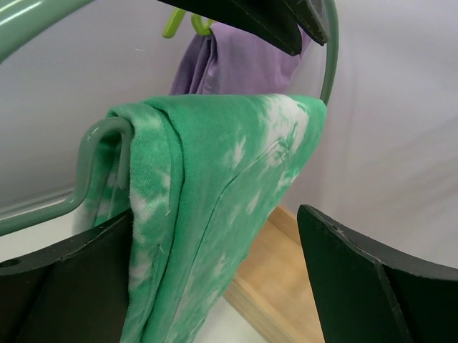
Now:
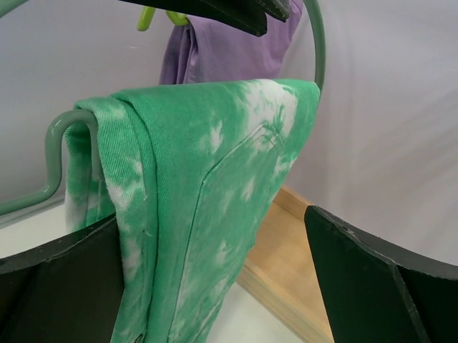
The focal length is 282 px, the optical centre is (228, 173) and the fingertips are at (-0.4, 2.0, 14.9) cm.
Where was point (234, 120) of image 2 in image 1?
[255, 135]
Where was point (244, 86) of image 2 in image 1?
[266, 101]
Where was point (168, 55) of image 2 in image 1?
[184, 63]
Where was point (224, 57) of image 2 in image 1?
[239, 70]
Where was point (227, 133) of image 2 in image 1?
[248, 149]
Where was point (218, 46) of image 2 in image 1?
[236, 58]
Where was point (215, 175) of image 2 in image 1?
[231, 189]
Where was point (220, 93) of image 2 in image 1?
[246, 107]
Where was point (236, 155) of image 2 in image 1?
[251, 170]
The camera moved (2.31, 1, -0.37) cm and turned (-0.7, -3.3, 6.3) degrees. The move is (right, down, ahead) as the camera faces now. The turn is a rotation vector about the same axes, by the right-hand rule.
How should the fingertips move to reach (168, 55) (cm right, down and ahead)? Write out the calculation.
Same point in image 1: (184, 63)
Lens distortion: small
Corrected for the turn = (184, 63) rotated by (0.7, 3.3, -6.3) degrees = (188, 65)
Parallax in x = 188 - 168 = 20 px
Pixels from centre = 188 - 228 = -40 px
Depth = (focal length · move right - pixels from centre · move ahead) / parallax = (282 · 2.31 - (-40) · (-0.37)) / 20 = (651.42 - 14.8) / 20 = 636.62 / 20 = 31.8 cm
Right of the camera ≈ -6.9 cm
Down from the camera ≈ -13.5 cm
Offset = (right, down, depth) - fingertips = (-6.9, -13.5, 31.8) - (-0.4, 2.0, 14.9) = (-6.5, -15.5, 16.9) cm
Between the fingers? no
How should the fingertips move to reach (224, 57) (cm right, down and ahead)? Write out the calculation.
Same point in image 1: (239, 70)
Lens distortion: small
Corrected for the turn = (239, 70) rotated by (0.7, 3.3, -6.3) degrees = (244, 64)
Parallax in x = 244 - 224 = 20 px
Pixels from centre = 244 - 228 = 16 px
Depth = (focal length · move right - pixels from centre · move ahead) / parallax = (282 · 2.31 - 16 · (-0.37)) / 20 = (651.42 - (-5.92)) / 20 = 657.34 / 20 = 32.9 cm
Right of the camera ≈ -0.5 cm
Down from the camera ≈ -13.7 cm
Offset = (right, down, depth) - fingertips = (-0.5, -13.7, 32.9) - (-0.4, 2.0, 14.9) = (-0.1, -15.7, 18.0) cm
Between the fingers? no
